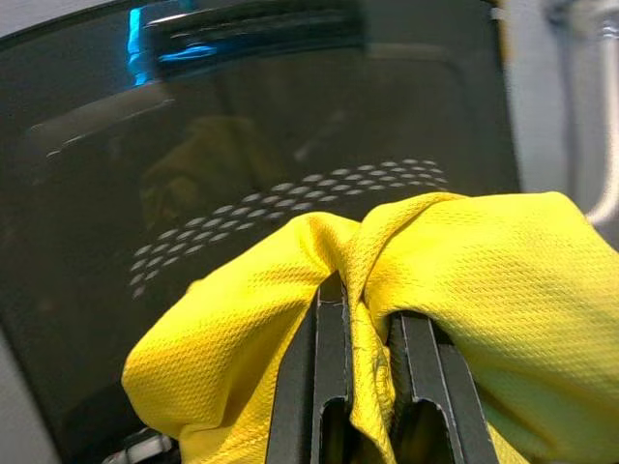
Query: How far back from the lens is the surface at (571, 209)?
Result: 98 millimetres.
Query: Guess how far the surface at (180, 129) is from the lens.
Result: 283 millimetres.
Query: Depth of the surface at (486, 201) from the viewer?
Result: 98 millimetres.
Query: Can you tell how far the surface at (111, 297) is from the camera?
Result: 284 millimetres.
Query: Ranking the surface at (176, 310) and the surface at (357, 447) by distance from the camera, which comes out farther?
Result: The surface at (176, 310).
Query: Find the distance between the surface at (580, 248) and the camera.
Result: 89 millimetres.
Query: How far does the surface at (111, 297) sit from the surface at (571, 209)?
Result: 286 millimetres.
